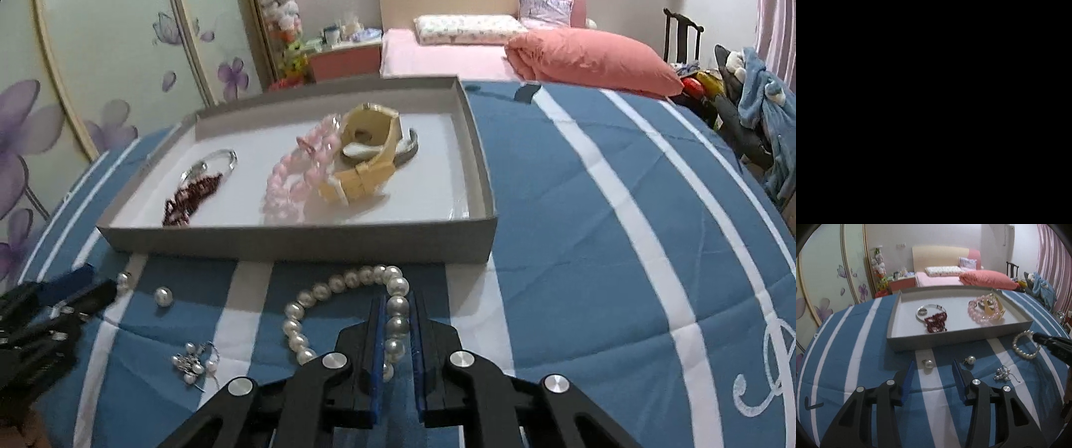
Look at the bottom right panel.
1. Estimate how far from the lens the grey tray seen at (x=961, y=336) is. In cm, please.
16.0
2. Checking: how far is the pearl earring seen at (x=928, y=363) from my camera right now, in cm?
14.5
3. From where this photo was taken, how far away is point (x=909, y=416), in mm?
98
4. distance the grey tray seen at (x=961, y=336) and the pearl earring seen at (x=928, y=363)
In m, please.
0.065
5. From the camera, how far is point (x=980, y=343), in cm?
17.7
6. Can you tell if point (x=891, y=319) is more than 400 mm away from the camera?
no
